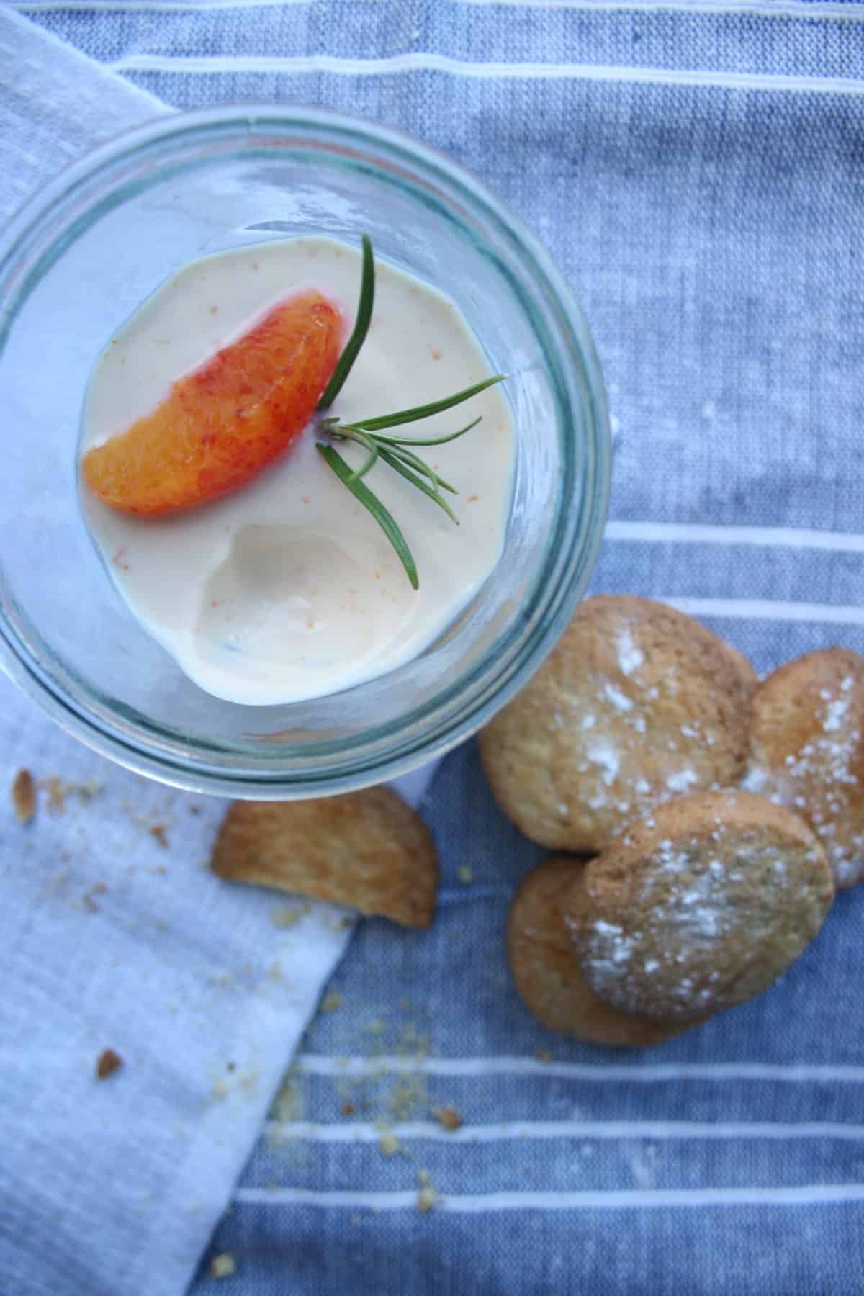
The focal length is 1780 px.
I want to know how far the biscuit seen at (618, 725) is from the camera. roughly 34 cm
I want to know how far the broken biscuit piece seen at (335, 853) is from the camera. roughly 36 cm
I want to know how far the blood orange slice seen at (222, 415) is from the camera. roughly 28 cm
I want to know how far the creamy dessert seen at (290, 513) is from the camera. roughly 29 cm
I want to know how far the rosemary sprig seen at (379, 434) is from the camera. roughly 28 cm
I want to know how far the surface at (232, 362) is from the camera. roughly 28 cm
